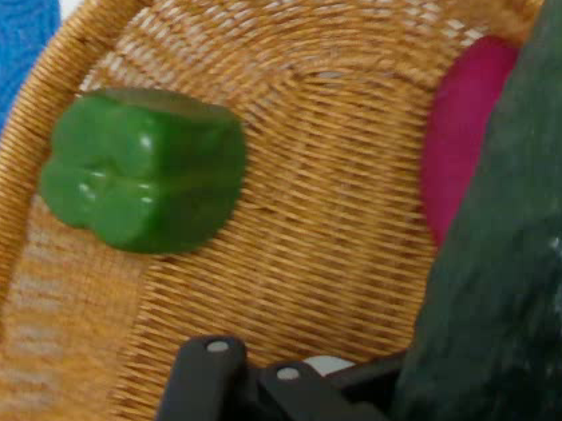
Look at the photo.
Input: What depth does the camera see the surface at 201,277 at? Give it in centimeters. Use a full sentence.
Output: The camera sees the surface at 201,277 at a depth of 34.7 cm.
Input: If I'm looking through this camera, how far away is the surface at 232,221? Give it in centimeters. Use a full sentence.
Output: The distance between the lens and the surface at 232,221 is 34.5 cm.
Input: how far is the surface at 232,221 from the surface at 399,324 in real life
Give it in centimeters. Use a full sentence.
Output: The surface at 399,324 and the surface at 232,221 sit about 8.3 cm from each other.
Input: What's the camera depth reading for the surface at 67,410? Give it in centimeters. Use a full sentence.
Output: The camera depth at the surface at 67,410 is 36.0 cm.
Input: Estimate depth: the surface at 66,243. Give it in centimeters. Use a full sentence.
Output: In camera coordinates, the surface at 66,243 has a depth of 35.3 cm.
